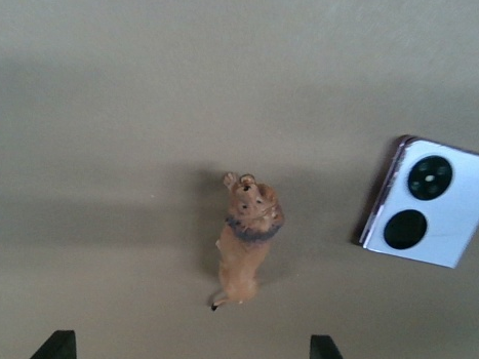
1. From the camera's view, does putting your hand on the right side of the phone and pushing move the phone toward the lion?
(1) no (2) yes
(2) yes
2. Say someone nudges the phone straight away from the middle of the picture. Would it slide left or right?
(1) left (2) right
(2) right
